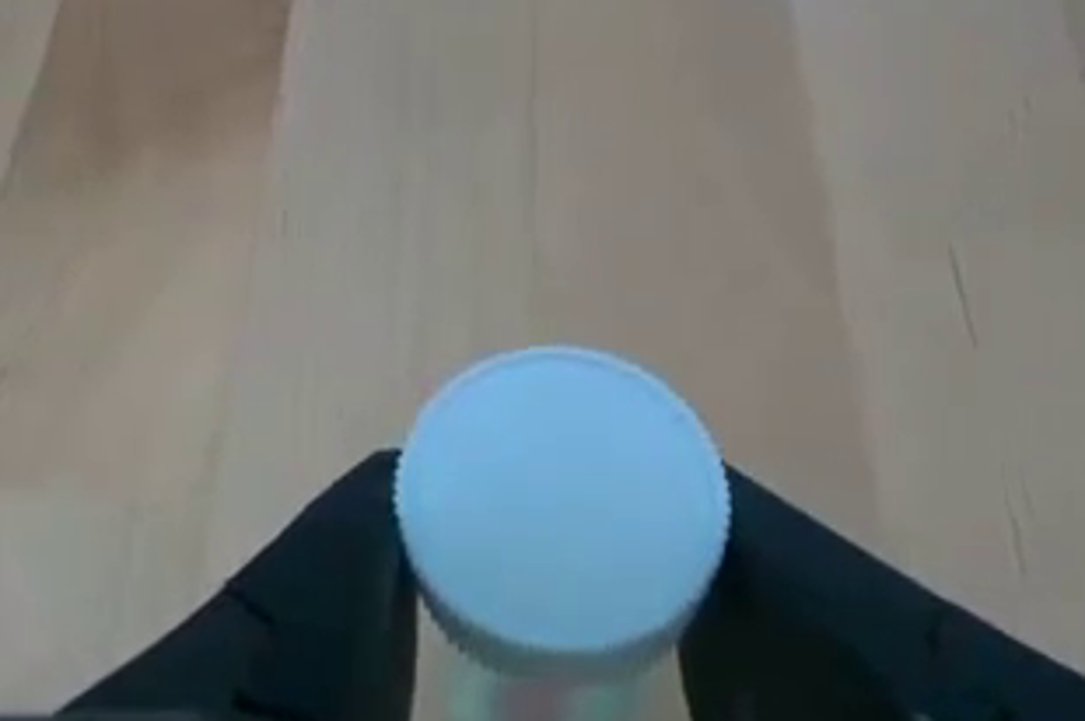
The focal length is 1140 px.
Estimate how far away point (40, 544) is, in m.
0.165
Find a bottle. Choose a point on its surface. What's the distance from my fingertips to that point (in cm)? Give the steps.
Where the fingertips would meet: at (559, 517), depth ~ 11.0 cm
Bottle: at (565, 498), depth ~ 9.1 cm
Ahead = object depth - fingertip depth = 9.1 - 11.0 = -1.9 cm
Right of the fingertips ~ -0.1 cm
Down from the fingertips ~ -0.5 cm
Total distance = sqrt(ahead**2 + right**2 + down**2) = sqrt((-1.9)**2 + (-0.1)**2 + (-0.5)**2) = 2.0 cm
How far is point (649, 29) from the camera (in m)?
0.208
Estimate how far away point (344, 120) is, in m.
0.202
